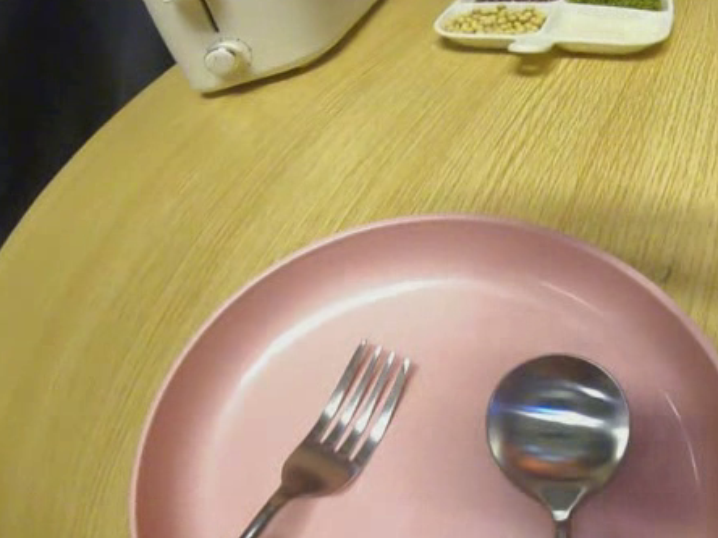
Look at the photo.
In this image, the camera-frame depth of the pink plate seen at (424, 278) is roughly 0.199 m.
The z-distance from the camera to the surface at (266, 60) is 0.360 m.
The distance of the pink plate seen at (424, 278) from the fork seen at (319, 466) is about 0.086 m.
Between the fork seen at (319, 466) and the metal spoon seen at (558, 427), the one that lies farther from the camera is the fork.
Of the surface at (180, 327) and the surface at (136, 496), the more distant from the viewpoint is the surface at (180, 327).
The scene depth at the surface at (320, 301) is 0.205 m.
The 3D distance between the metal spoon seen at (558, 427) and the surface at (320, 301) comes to 0.106 m.
